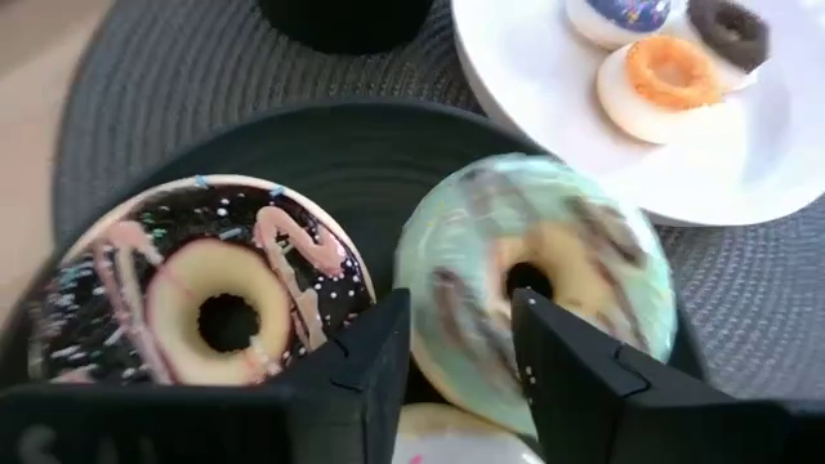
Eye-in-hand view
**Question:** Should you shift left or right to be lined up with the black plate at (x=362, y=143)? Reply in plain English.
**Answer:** Measured against the claw, the black plate at (x=362, y=143) lies left.

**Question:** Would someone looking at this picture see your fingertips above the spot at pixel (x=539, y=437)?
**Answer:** Yes.

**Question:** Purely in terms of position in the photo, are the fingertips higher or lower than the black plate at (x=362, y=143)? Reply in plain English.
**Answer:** The fingertips are lower in the photo.

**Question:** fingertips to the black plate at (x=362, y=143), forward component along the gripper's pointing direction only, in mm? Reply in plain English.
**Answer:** To be level with the black plate at (x=362, y=143), the gripper must still advance 51 millimetres.

